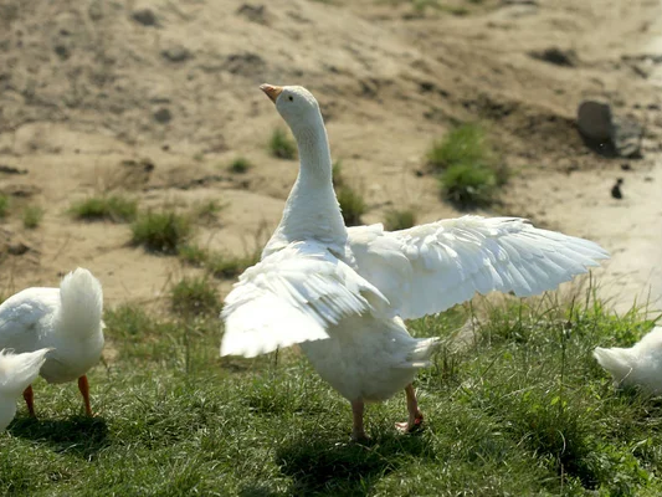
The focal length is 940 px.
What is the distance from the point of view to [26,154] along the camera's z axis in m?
9.70

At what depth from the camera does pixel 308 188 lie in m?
5.42

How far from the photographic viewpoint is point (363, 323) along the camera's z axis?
4.77 m

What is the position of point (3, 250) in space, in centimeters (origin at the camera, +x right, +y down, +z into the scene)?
(-283, 2, 814)

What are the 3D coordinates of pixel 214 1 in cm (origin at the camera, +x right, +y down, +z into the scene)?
(-146, -309, 1181)

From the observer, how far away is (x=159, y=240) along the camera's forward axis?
27.8ft

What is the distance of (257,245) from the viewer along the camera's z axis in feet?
27.1

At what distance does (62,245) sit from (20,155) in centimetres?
177

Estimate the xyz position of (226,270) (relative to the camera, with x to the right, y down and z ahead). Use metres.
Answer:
(-0.89, 0.19, 8.08)

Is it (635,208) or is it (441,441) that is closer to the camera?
(441,441)

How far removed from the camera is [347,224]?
28.8 ft

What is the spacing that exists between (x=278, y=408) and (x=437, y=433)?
99 centimetres

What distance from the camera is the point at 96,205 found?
29.0ft

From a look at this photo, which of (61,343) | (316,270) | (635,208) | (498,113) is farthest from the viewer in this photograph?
(498,113)

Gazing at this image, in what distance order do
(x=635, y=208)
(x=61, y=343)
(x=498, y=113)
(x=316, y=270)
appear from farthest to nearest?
(x=498, y=113), (x=635, y=208), (x=61, y=343), (x=316, y=270)

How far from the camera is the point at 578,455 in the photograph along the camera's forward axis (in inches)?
195

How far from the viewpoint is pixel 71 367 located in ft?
17.5

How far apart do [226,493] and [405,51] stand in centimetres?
867

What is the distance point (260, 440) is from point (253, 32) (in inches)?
290

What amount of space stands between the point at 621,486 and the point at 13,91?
311 inches

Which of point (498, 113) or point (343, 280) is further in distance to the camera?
point (498, 113)

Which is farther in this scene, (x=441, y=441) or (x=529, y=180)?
(x=529, y=180)

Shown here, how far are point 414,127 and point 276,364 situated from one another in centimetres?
542
